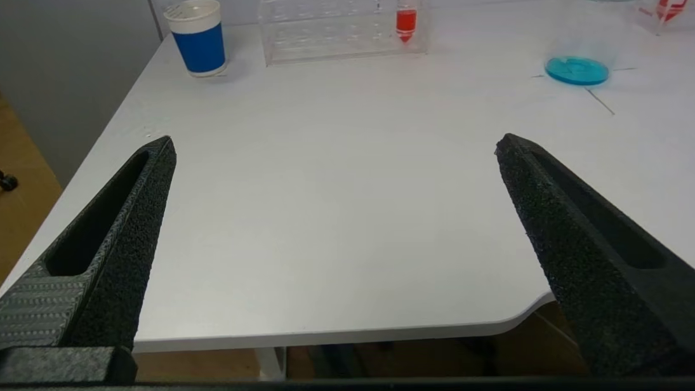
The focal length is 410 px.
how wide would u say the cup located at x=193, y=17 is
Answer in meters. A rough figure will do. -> 0.06 meters
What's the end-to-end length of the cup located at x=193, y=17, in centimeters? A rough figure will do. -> It measures roughly 11 centimeters.
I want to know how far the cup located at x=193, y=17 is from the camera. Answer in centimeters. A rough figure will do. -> 55 centimeters.
